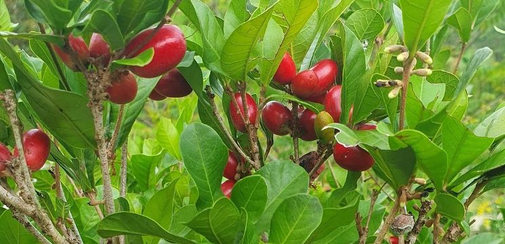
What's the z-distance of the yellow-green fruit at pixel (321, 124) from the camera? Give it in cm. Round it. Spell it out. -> Thirty-eight centimetres
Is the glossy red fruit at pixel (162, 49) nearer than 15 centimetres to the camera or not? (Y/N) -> N
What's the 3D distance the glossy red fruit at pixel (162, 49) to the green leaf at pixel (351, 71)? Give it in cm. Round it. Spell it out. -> Nine centimetres
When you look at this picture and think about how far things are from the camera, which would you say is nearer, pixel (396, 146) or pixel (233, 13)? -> Pixel (396, 146)
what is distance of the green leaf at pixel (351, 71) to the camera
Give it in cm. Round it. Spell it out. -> Thirty-eight centimetres
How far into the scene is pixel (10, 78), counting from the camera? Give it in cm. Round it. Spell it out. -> Thirty-six centimetres
